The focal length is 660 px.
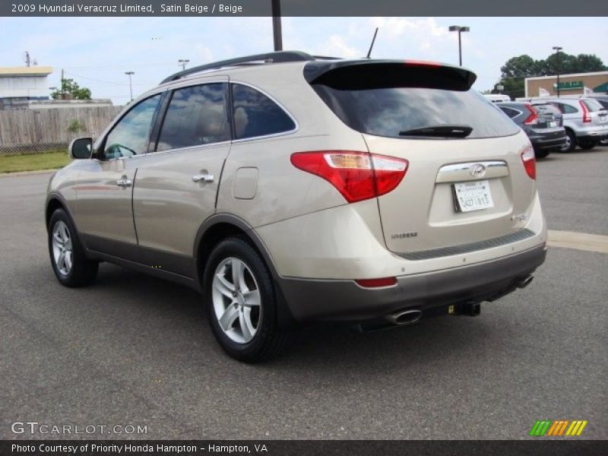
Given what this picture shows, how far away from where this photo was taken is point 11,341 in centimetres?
462

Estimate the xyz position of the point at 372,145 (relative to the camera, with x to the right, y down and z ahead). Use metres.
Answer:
(0.36, -0.43, 3.46)

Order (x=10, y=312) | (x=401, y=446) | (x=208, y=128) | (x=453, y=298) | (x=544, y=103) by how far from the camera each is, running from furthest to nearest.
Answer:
(x=544, y=103)
(x=10, y=312)
(x=208, y=128)
(x=453, y=298)
(x=401, y=446)

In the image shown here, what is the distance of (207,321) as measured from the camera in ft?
15.5

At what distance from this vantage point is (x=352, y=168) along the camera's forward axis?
342cm

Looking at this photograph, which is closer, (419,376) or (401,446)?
(401,446)

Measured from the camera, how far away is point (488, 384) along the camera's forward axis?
143 inches

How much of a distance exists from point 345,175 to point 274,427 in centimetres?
131

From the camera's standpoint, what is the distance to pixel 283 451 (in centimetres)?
302

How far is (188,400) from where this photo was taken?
355cm

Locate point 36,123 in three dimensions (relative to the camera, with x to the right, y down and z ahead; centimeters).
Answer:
(-1247, -488, 3081)

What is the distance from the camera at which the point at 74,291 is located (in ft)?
19.9

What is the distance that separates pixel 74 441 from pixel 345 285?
60.1 inches

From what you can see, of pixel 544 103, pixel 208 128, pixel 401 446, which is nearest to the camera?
pixel 401 446

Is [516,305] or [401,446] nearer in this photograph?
[401,446]

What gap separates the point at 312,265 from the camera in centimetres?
349

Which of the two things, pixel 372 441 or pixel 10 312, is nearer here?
pixel 372 441

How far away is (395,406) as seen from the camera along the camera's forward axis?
134 inches

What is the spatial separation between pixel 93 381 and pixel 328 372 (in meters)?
1.38

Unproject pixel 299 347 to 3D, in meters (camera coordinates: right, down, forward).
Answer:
(-0.03, 0.78, 4.30)

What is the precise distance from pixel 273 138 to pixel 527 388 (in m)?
1.97

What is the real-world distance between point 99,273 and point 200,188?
9.91 ft

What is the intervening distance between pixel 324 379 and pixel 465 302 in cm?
92
